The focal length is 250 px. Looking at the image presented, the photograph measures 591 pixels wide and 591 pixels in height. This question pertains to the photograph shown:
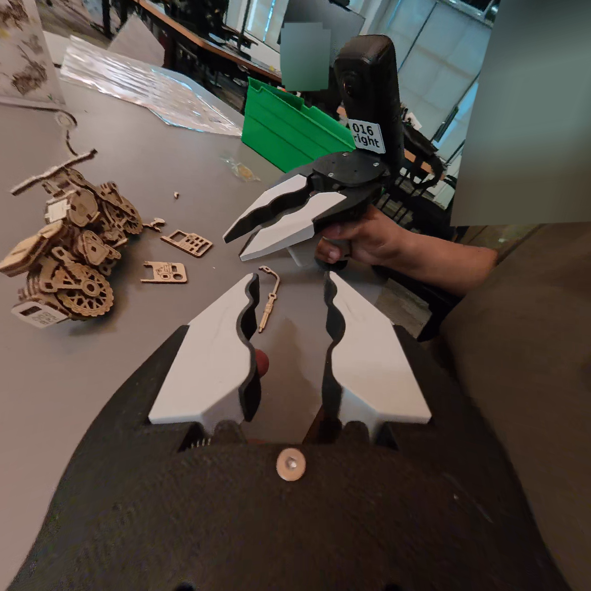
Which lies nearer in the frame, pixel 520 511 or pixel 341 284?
pixel 520 511

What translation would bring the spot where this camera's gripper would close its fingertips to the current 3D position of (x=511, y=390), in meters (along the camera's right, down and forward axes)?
(0.149, 0.080, 0.018)

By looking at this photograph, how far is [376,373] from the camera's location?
0.07 meters

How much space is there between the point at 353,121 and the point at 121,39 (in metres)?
2.77

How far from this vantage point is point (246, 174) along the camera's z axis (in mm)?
396

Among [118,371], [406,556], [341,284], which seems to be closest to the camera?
[406,556]

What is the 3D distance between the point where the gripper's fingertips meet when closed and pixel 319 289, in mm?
129

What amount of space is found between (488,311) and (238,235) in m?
0.24

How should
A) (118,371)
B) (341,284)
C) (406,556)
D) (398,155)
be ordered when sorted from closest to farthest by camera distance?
(406,556)
(341,284)
(118,371)
(398,155)

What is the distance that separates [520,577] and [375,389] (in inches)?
1.48

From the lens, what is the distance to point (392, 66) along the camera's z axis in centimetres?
17.8

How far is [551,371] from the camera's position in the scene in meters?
0.16

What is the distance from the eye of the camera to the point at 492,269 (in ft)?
1.01

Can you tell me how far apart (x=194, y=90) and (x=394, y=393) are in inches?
32.38

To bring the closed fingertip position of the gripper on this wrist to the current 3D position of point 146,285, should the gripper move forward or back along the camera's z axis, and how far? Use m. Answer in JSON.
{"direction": "forward", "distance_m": 0.034}

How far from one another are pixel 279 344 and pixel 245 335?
0.345 ft

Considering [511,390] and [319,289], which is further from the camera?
[319,289]

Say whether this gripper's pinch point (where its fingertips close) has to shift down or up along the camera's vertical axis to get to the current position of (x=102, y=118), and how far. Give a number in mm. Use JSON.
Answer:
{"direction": "up", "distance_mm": 220}

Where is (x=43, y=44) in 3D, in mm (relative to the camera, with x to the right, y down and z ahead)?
(-270, -269, 265)

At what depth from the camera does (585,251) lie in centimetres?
19.5

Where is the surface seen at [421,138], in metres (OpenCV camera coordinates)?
(0.727, -0.901, 1.428)

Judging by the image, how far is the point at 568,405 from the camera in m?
0.14

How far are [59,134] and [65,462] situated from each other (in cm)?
32.9

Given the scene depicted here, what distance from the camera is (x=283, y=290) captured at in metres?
0.25

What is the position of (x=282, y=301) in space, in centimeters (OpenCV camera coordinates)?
(-1.2, 0.6, 24.0)

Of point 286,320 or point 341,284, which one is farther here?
point 286,320

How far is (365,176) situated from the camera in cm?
21.9
